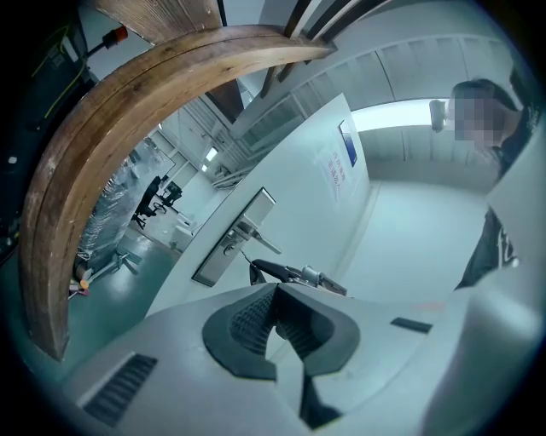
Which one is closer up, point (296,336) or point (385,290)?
point (296,336)
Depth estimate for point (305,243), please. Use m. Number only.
0.579
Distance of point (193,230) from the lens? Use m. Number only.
3.616
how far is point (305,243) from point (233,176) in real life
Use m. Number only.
3.431
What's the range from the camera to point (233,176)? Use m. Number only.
3.461
